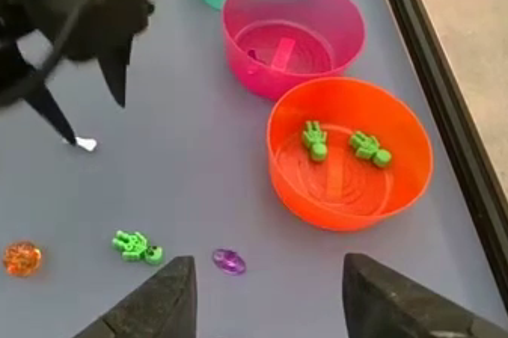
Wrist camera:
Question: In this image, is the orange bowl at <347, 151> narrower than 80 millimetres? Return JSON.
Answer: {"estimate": false}

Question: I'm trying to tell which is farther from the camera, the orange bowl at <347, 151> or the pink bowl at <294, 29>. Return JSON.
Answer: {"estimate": "pink bowl"}

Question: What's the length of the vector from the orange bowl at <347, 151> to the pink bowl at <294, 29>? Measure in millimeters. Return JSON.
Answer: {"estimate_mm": 136}

